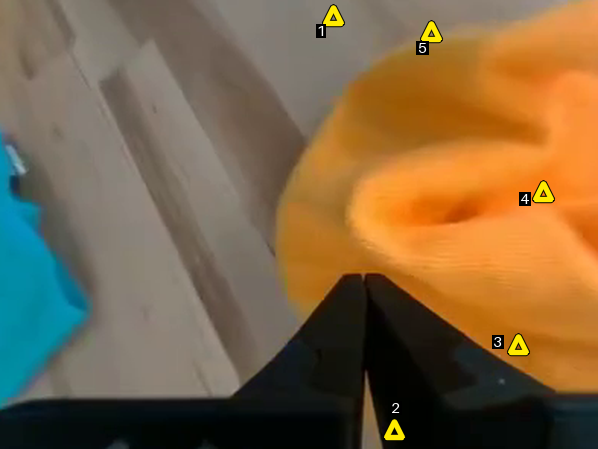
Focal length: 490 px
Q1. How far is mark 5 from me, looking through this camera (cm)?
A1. around 23.8 centimeters

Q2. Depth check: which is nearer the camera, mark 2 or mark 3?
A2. mark 2

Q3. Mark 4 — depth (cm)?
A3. around 18.5 centimeters

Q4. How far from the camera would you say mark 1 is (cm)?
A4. around 25.9 centimeters

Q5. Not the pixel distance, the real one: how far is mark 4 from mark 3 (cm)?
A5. around 6.0 centimeters

